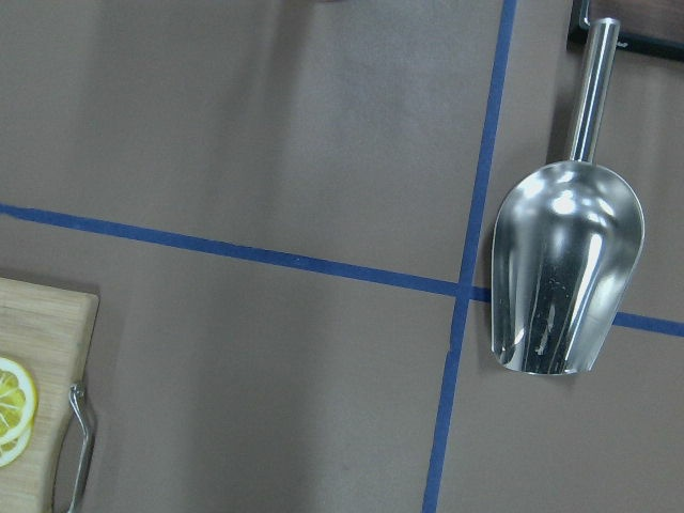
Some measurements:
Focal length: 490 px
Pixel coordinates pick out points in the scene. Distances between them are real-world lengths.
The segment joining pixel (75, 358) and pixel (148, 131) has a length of 172mm.
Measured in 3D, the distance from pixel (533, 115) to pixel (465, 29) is 85mm.
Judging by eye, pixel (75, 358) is 345mm from the camera.
